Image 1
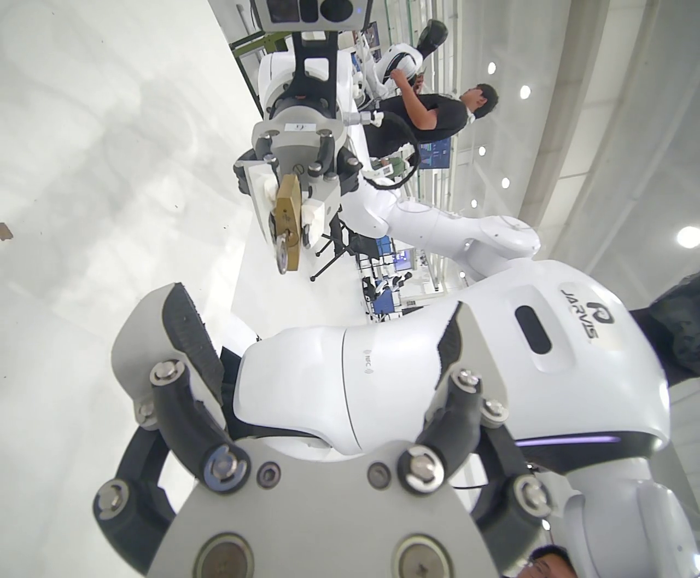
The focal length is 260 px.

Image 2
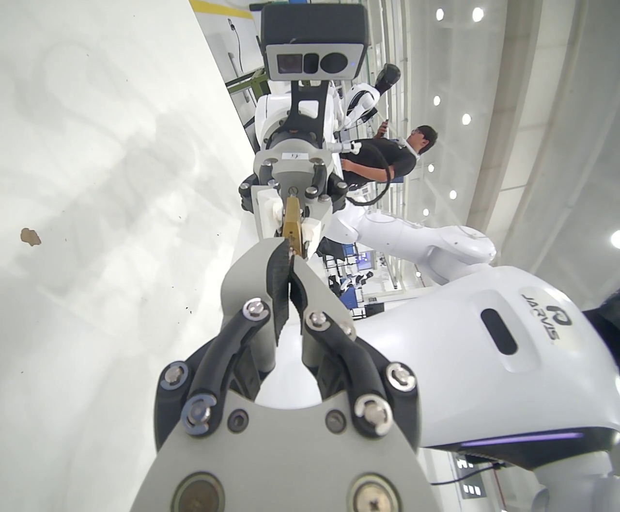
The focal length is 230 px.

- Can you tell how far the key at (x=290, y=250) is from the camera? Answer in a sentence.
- It's about 0.4 feet away.
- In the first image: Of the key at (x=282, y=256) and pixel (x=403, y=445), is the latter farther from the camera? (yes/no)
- No
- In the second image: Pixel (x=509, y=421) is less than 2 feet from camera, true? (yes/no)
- Yes
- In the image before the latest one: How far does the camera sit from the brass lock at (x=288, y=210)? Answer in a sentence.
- I'd say 0.4 feet.
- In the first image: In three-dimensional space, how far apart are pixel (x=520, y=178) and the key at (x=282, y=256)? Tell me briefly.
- approx 17.3 feet
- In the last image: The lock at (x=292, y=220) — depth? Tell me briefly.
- Close to 0.4 feet.
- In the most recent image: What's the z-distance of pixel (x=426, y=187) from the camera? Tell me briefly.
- Approximately 17.3 feet.
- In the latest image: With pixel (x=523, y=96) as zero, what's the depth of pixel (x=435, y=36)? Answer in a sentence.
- Pixel (x=435, y=36) sits 3.5 feet further back.
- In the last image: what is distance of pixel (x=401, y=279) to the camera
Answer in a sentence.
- It's roughly 17.1 feet from the lens.
